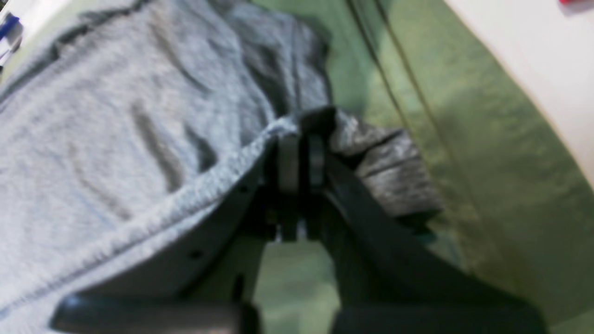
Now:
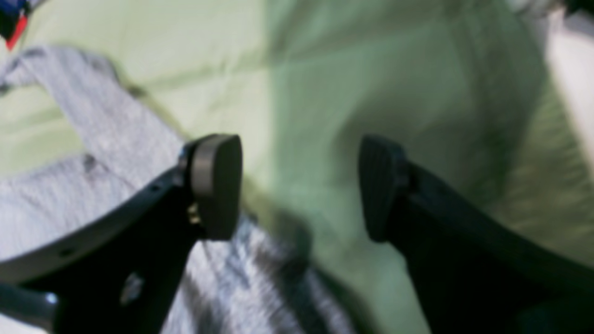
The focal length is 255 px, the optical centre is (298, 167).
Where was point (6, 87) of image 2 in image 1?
out of view
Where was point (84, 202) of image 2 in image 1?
[26, 206]
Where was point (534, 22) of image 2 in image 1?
out of view
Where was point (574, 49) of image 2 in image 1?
out of view
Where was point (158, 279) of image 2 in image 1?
on the gripper
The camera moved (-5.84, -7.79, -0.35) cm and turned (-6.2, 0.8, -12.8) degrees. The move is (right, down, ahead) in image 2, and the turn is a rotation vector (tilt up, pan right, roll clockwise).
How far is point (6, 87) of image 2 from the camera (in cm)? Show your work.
In image 1: out of view, so can't triangulate
Estimated depth ≈ 32.2 cm
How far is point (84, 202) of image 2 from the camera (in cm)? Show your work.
In image 1: (26, 206)
Lens distortion: small
Without the rotation = (26, 206) rotated by (6.2, -0.8, 12.8) degrees = (19, 116)
Shift in y = 116 - 202 = -86 px
Pixels from centre = 116 - 167 = -51 px
Depth = (focal length × move down - pixels from centre × move ahead) / shift = (255 × (-7.79) - (-51) × (-0.35)) / (-86) = (-1986.45 - 17.85) / (-86) = -2004.3 / (-86) = 23.3 cm
